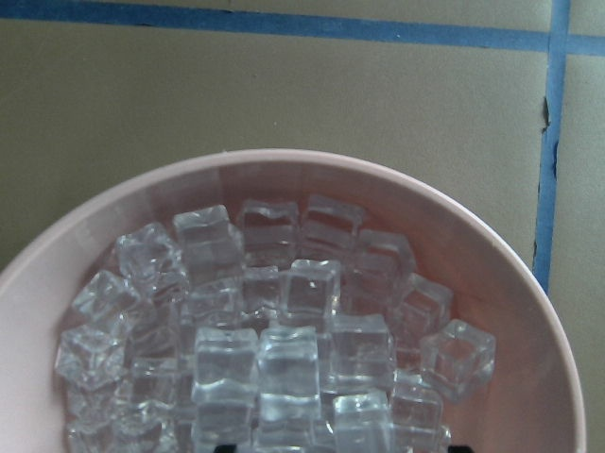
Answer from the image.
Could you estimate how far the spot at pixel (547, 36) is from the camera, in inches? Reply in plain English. The z-distance from the camera to the spot at pixel (547, 36) is 9.1 inches.
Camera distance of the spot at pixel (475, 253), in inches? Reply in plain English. In this image, the depth of the spot at pixel (475, 253) is roughly 5.8 inches.
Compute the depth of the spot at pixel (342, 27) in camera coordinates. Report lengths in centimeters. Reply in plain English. The range from the camera to the spot at pixel (342, 27) is 21.9 centimeters.
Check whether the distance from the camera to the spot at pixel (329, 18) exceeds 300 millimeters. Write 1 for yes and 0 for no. 0
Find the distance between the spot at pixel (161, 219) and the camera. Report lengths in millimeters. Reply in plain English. The camera sees the spot at pixel (161, 219) at a depth of 163 millimeters.
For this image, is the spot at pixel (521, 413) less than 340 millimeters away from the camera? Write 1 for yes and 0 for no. 1
